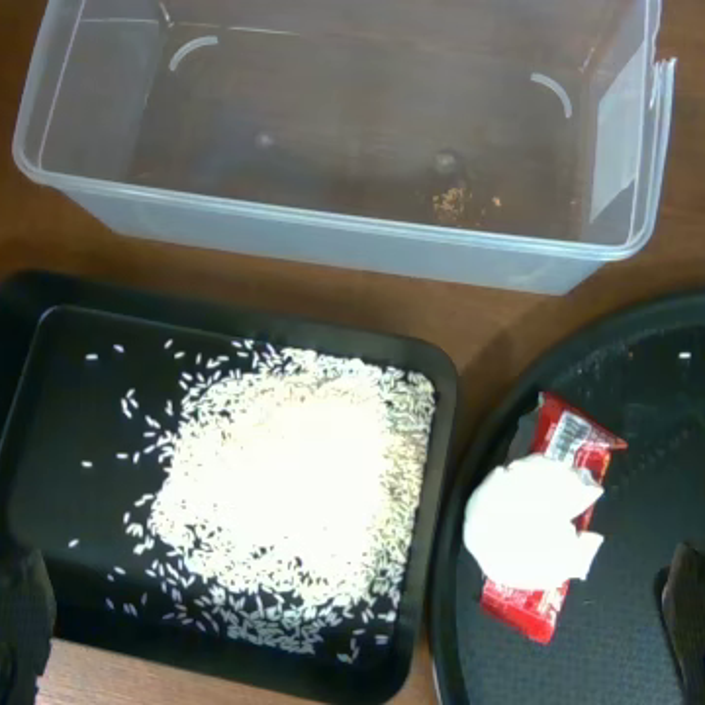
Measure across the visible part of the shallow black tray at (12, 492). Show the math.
Actual span ≈ 19.6 cm
Edges: (148, 658), (212, 305)
Apparent span = √((212 - 148)² + (658 - 305)²) = 359 px
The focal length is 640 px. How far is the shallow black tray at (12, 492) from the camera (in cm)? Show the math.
Depth = focal length × actual span / apparent span = 640 × 19.6 / 359 = 34.9 cm
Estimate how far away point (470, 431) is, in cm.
37.3
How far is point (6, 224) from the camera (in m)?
0.414
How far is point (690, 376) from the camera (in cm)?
37.3
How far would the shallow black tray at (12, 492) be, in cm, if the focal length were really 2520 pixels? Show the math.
Depth = focal length × actual span / apparent span = 2520 × 19.6 / 359 = 137.6 cm
